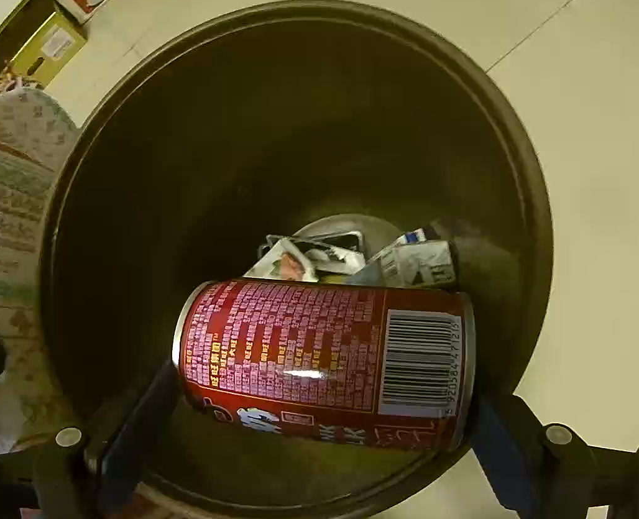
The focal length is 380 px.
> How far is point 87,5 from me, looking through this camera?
Approximately 71.2 cm
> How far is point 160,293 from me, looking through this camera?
Approximately 27.7 cm
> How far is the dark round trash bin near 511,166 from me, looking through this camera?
Approximately 13.7 cm
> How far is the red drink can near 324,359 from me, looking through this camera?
Approximately 10.1 cm
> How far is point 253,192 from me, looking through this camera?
Approximately 32.1 cm
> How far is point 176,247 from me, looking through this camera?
Approximately 29.0 cm
